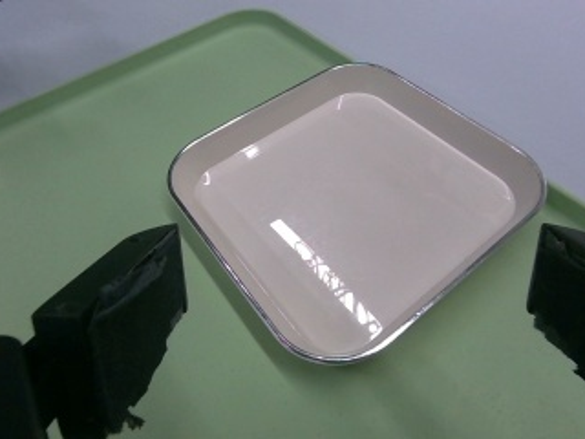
How much extra distance from the camera does the point at (x=551, y=30) have compared with the point at (x=448, y=414)?
Behind the point at (x=448, y=414), at a greater camera distance, sits the point at (x=551, y=30), by 0.138 m.
What's the distance to the dish at pixel (x=348, y=200) from the camera position?
In camera coordinates, the dish at pixel (x=348, y=200) has a depth of 0.213 m.
Which one's further back, the point at (x=567, y=48) or the point at (x=558, y=282)?
Between the point at (x=567, y=48) and the point at (x=558, y=282), the greater distance from the camera belongs to the point at (x=567, y=48).
What's the spatial distance between the dish at pixel (x=348, y=200) and the point at (x=353, y=229)?
As the crow flies, the dish at pixel (x=348, y=200) to the point at (x=353, y=229) is 0.019 m.
Tell which is farther away: the point at (x=97, y=277) or the point at (x=353, y=229).
Of the point at (x=97, y=277) and the point at (x=353, y=229), the one farther from the camera is the point at (x=353, y=229).
Depth reading at the point at (x=132, y=383)?
In this image, the depth of the point at (x=132, y=383) is roughly 0.071 m.
